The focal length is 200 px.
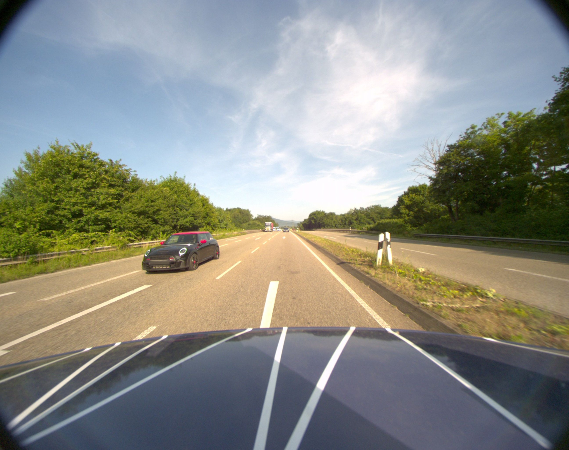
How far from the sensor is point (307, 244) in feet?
57.6

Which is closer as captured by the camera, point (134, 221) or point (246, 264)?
point (246, 264)

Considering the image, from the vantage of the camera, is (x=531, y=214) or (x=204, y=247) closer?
(x=204, y=247)

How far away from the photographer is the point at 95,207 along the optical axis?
14445mm

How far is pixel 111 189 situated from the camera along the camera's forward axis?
16234 millimetres

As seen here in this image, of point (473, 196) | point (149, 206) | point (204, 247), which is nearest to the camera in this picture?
point (204, 247)

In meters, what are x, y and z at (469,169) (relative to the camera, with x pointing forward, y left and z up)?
(21.65, -19.90, 6.26)

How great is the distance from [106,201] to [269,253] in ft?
42.8

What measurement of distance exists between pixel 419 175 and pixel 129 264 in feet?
108

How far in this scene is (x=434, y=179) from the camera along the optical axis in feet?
74.1

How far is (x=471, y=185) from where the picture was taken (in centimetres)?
2077

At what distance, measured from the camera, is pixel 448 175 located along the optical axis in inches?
926

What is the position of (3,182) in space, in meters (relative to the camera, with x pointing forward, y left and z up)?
(12.33, 17.41, 2.75)

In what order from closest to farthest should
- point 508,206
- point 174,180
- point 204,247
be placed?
1. point 204,247
2. point 508,206
3. point 174,180

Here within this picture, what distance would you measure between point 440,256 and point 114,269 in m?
15.7

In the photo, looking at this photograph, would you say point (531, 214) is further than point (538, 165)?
No

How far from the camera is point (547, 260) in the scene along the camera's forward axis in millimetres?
9400

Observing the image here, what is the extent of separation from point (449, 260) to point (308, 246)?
336 inches

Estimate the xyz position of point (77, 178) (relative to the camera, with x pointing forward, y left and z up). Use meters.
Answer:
(14.01, 14.57, 3.43)

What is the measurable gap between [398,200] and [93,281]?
160 feet

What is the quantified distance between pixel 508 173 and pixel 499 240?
1134cm

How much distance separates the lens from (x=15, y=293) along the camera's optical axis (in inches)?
235

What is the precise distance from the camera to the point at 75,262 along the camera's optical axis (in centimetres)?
927
